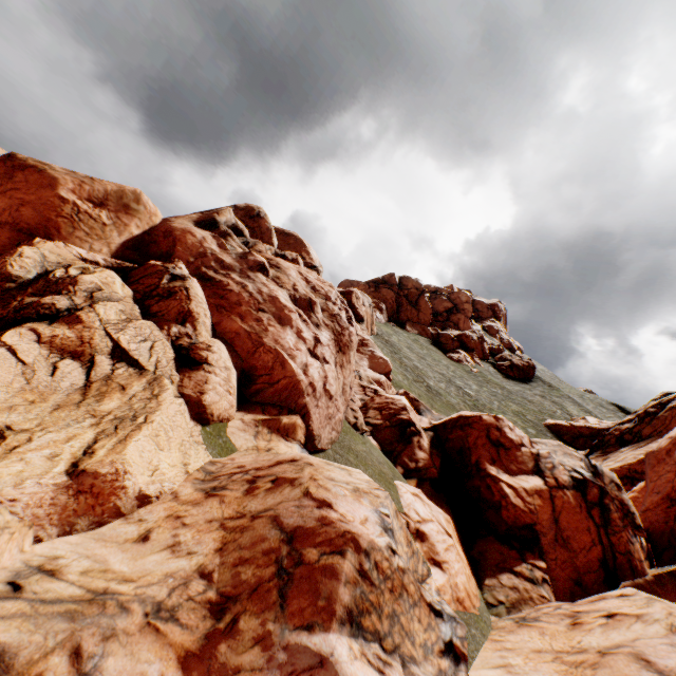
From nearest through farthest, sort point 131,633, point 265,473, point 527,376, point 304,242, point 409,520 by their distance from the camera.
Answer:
point 131,633 → point 265,473 → point 409,520 → point 304,242 → point 527,376

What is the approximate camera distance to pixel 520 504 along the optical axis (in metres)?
12.4

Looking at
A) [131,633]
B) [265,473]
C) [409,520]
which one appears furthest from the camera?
[409,520]

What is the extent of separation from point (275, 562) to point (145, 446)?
9.68 ft

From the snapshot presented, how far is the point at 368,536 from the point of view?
4.32m

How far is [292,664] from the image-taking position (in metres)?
3.15

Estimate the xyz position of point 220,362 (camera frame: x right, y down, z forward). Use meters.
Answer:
(-3.02, 0.64, 8.66)

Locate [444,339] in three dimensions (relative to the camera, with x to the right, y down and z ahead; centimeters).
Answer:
(2009, 30, 6397)

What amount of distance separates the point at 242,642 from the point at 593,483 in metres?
16.0

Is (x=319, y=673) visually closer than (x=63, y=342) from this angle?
Yes

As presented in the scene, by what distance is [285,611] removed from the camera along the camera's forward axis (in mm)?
3580

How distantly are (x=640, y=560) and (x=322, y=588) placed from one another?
54.2 feet

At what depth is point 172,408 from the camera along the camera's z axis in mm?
6703

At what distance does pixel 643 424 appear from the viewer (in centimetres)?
3095

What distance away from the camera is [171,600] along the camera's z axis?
3.65 m

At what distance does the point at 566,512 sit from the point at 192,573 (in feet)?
47.0

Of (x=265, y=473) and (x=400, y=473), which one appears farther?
(x=400, y=473)

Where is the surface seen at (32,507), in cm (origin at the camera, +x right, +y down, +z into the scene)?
(-364, 202, 402)

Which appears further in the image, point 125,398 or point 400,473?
point 400,473

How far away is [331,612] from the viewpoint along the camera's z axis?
3.51m

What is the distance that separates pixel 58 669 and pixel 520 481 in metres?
14.4

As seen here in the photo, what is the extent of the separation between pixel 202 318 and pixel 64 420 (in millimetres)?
4594

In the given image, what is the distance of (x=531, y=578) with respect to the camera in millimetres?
10797
